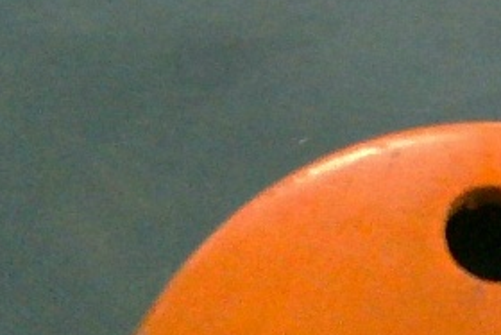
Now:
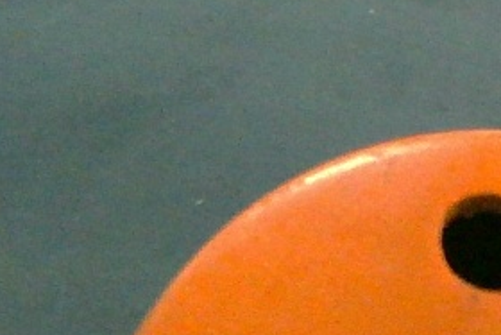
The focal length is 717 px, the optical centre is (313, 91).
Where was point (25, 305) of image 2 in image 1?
[141, 225]
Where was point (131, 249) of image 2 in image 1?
[238, 181]
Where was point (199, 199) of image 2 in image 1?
[303, 138]
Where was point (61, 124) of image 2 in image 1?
[167, 62]
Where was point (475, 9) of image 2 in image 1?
out of view
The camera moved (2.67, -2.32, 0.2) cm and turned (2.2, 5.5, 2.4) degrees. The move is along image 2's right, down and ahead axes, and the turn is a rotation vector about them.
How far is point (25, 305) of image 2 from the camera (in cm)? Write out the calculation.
Match in image 1: (141, 225)
Lens distortion: small
Without the rotation = (141, 225) rotated by (-2.2, -5.5, -2.4) degrees = (71, 267)
Disparity in x = 71 - 25 = 46 px
Pixels from centre = 71 - 313 = -242 px
Depth = (focal length × move right - pixels from centre × move ahead) / disparity = (717 × 2.67 - (-242) × 0.2) / 46 = (1914.39 - (-48.4)) / 46 = 1962.79 / 46 = 42.7 cm
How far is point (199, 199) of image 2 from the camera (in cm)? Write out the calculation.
Match in image 1: (303, 138)
Lens distortion: small
Without the rotation = (303, 138) rotated by (-2.2, -5.5, -2.4) degrees = (236, 168)
Disparity in x = 236 - 199 = 37 px
Pixels from centre = 236 - 313 = -77 px
Depth = (focal length × move right - pixels from centre × move ahead) / disparity = (717 × 2.67 - (-77) × 0.2) / 37 = (1914.39 - (-15.4)) / 37 = 1929.79 / 37 = 52.2 cm
